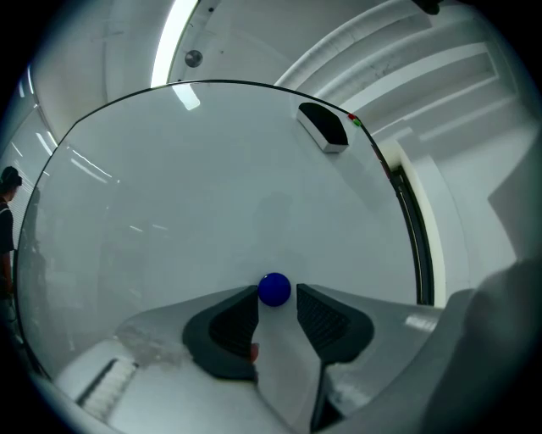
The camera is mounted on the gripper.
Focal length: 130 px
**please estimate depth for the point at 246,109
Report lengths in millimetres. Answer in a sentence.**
The range from the camera to the point at 246,109 is 194 mm.

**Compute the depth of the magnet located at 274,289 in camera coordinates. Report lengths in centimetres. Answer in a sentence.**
The magnet located at 274,289 appears at a camera distance of 9.8 cm.

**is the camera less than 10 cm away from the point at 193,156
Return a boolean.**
False

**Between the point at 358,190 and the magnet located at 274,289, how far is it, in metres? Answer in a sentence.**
Measured in 3D, the distance from the magnet located at 274,289 to the point at 358,190 is 0.195 m.

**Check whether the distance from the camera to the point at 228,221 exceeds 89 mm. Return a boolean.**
True

